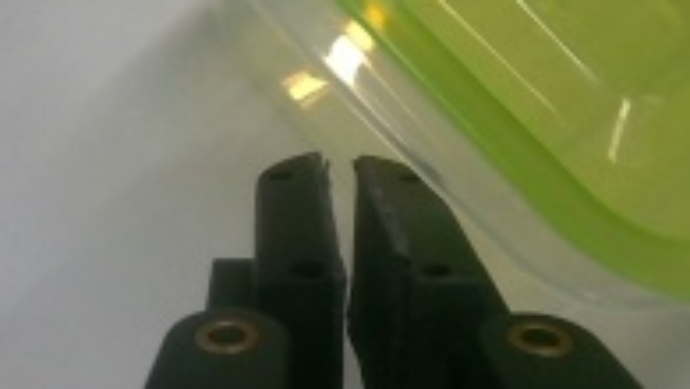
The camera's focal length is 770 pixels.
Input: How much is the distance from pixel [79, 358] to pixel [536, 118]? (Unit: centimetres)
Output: roughly 9.9 cm
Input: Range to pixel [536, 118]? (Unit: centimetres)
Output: roughly 15.8 cm
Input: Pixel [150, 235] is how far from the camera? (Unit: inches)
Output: roughly 5.0 in
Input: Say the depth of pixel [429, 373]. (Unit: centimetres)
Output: roughly 8.2 cm
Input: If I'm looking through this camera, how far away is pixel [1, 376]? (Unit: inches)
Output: roughly 4.3 in
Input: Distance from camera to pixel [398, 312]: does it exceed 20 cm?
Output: no
